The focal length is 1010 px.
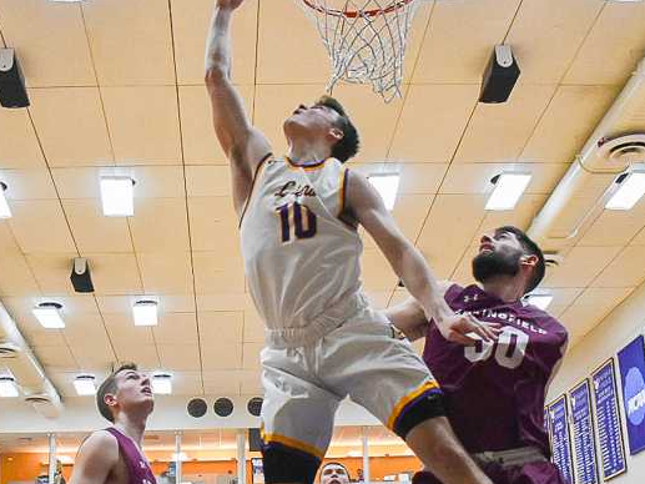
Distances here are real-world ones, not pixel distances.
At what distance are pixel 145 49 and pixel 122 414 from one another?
6532 millimetres

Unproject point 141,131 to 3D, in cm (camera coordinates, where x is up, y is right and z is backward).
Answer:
(121, -199, -1125)

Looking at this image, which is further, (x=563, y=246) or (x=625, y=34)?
(x=563, y=246)

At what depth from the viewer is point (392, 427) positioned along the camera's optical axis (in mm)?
2560

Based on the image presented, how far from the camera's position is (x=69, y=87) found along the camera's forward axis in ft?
34.0

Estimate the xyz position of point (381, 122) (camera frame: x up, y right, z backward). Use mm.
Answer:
(1297, 642, -11157)

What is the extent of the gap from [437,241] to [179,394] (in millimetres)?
10797

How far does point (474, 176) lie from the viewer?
12595mm

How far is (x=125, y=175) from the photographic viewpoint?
12216 mm

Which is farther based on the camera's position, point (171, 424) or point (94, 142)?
point (171, 424)

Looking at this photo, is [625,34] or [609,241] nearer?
[625,34]

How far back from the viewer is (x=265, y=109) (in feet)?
36.0

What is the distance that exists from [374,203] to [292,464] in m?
0.77

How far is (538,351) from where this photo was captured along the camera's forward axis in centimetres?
279

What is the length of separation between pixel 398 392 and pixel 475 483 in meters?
0.31

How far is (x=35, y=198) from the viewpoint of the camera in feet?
41.8

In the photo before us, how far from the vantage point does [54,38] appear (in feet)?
31.3

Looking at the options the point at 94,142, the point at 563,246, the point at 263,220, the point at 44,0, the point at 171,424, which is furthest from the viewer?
the point at 171,424

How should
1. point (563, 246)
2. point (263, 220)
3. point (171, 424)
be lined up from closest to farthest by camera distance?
point (263, 220) < point (563, 246) < point (171, 424)

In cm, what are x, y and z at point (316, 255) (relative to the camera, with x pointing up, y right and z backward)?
(-4, -2, -281)

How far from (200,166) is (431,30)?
371 centimetres

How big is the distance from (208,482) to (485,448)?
69.0 feet

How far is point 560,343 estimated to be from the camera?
2.89 meters
